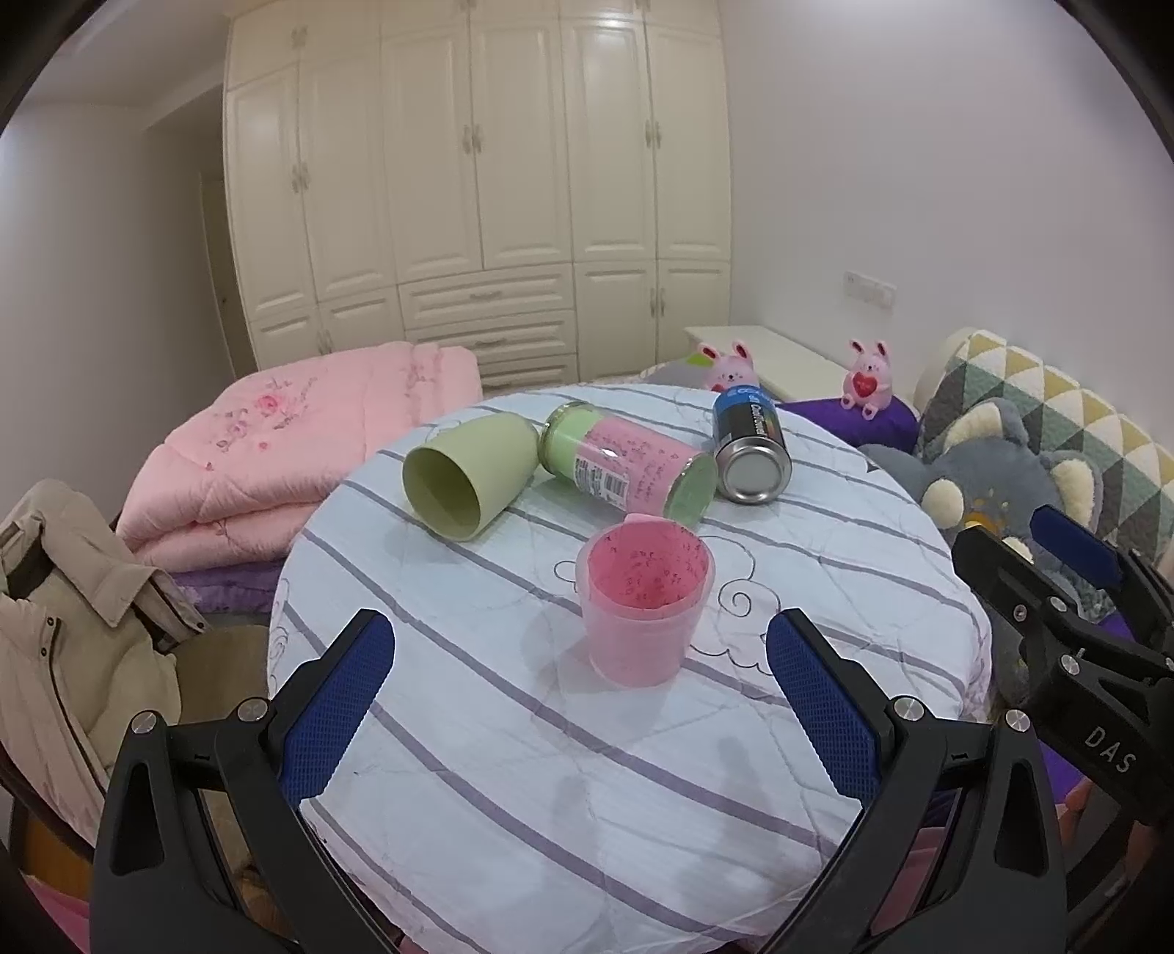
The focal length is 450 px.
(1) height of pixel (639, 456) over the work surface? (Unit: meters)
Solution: 0.056
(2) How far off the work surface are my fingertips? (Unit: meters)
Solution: 0.110
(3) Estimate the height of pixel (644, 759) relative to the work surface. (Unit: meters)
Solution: 0.000
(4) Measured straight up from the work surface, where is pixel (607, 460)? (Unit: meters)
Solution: 0.048
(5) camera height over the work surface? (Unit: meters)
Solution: 0.209
